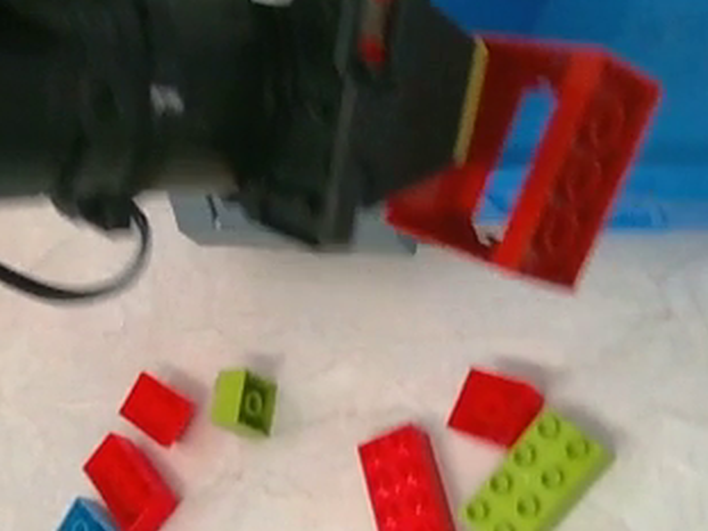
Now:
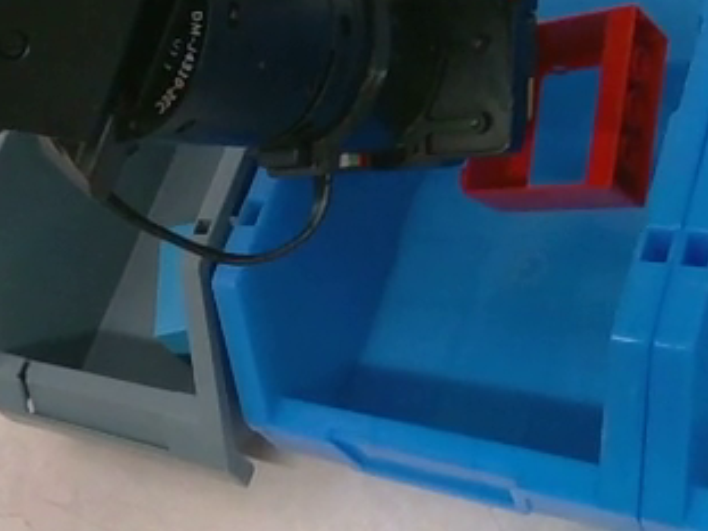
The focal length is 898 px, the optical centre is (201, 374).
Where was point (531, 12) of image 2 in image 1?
moved
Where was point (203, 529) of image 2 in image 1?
[375, 309]
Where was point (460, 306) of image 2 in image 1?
hidden
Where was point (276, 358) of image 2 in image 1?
hidden
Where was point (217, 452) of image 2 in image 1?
[385, 224]
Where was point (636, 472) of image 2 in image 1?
out of view
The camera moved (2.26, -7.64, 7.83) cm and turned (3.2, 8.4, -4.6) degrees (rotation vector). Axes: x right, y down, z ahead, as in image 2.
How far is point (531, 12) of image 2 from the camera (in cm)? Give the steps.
Match in image 1: it moved, so can't triangulate
Depth by eye ≈ 26.6 cm
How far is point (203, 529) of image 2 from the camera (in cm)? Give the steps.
Match in image 1: (375, 309)
Lens distortion: small
Without the rotation = (375, 309) rotated by (-3.2, -8.4, 4.6) degrees = (244, 369)
Disparity in y = 369 - 529 = -160 px
Pixels from centre = 369 - 374 = -5 px
Depth = (focal length · move down - pixels from centre · move ahead) / disparity = (898 · (-7.64) - (-5) · 7.83) / (-160) = (-6860.72 - (-39.15)) / (-160) = -6821.57 / (-160) = 42.6 cm
